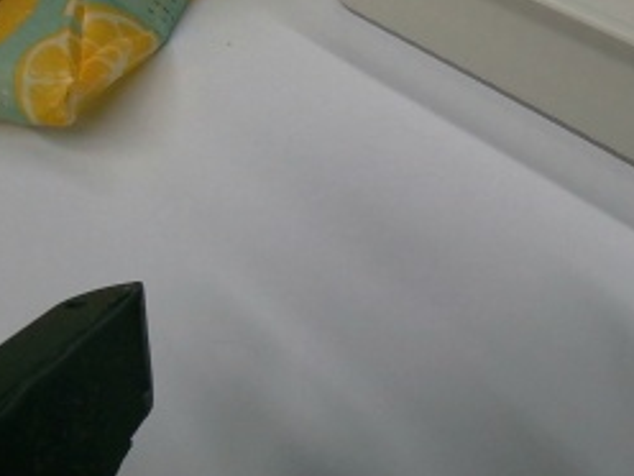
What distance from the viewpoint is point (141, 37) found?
18.4cm

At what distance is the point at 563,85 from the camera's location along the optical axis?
0.152 metres

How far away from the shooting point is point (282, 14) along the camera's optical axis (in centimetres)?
20.2

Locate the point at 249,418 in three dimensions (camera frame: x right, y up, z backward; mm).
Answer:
(-15, -41, -127)

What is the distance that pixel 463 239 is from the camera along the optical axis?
0.146 m

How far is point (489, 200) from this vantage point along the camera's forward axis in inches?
5.97

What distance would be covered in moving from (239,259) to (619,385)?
98mm

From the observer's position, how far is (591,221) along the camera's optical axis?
0.475 ft

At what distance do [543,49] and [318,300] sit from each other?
0.299 feet

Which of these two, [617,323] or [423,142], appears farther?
[423,142]

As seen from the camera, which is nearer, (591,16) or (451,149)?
(591,16)

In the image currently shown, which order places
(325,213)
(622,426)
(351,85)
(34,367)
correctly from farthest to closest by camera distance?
1. (351,85)
2. (325,213)
3. (622,426)
4. (34,367)

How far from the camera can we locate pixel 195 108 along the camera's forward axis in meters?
0.180

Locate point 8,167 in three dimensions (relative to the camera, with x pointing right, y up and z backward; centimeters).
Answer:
(-9.1, 2.1, -17.4)

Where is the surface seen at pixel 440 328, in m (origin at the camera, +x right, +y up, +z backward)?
(0.030, -0.022, -0.133)

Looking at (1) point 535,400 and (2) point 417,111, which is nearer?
(1) point 535,400

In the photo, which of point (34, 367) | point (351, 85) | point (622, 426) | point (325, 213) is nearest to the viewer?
point (34, 367)

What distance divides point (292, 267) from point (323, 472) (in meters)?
0.052

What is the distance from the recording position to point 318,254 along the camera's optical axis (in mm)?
148

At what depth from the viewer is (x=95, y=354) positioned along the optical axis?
0.247 ft

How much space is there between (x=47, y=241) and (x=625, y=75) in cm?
15.9

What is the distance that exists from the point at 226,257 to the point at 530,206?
0.084 m

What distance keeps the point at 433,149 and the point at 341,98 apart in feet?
0.115
